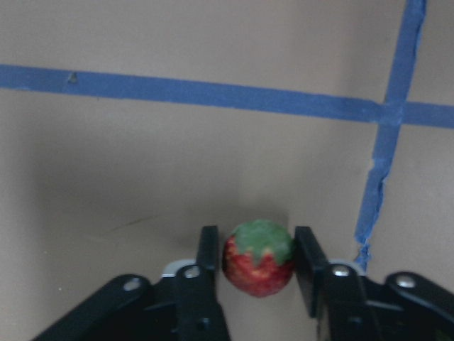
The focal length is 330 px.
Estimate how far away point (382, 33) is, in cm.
13.5
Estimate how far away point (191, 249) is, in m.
0.16
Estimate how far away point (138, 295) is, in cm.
10.2
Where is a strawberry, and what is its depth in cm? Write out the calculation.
Pixel: (257, 255)
Edge pixels: (258, 219), (258, 296)
Span in pixels = 296 − 219 = 77 px
Real span ≈ 3.1 cm
Distance = focal length × real span / span in pixels = 330 × 3.1 / 77 = 13.3 cm
